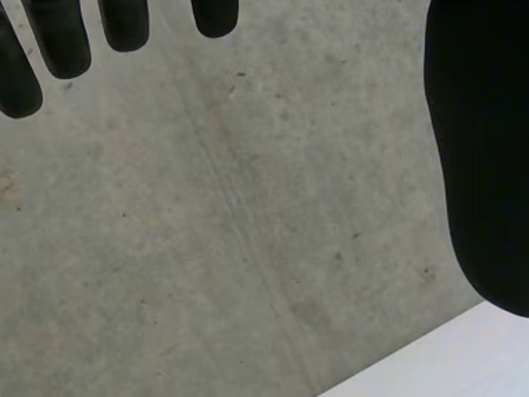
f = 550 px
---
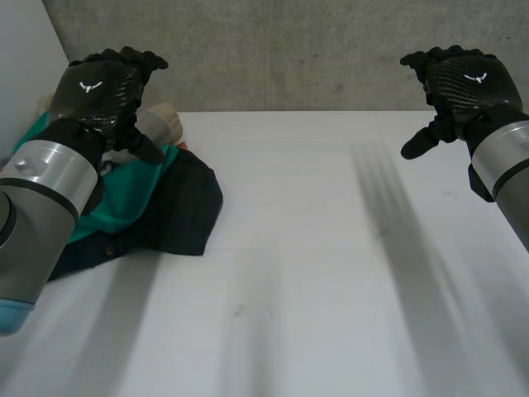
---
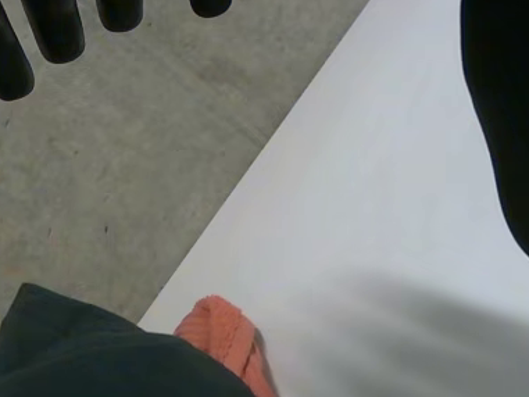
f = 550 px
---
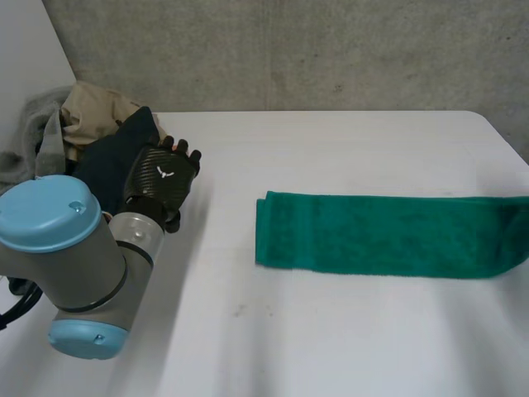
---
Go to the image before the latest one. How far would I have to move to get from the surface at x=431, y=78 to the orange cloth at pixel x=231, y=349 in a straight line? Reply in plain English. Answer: The distance is about 0.260 m.
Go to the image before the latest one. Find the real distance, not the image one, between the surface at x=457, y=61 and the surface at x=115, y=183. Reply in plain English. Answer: About 0.397 m, straight-line.
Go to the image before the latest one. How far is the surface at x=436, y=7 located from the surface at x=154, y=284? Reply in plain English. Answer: Roughly 0.434 m.
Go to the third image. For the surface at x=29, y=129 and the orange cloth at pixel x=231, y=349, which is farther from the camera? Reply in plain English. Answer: The surface at x=29, y=129 is the more distant one.
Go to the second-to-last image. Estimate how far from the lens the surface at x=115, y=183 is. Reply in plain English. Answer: Roughly 0.641 m from the viewpoint.
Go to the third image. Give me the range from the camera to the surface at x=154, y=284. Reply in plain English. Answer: The camera is 0.666 m from the surface at x=154, y=284.
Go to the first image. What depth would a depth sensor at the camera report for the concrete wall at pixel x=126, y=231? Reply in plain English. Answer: It's about 0.654 m away.
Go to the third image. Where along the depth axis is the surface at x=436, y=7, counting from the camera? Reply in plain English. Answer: Around 0.529 m.
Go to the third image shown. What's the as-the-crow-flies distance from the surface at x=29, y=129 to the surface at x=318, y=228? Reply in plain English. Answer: 0.367 m or so.
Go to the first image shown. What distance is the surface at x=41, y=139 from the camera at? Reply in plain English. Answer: 0.632 m, roughly.
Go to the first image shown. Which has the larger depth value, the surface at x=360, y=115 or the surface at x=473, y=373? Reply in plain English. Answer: The surface at x=360, y=115 is deeper.
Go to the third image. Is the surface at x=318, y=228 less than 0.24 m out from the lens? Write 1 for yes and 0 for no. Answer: 0
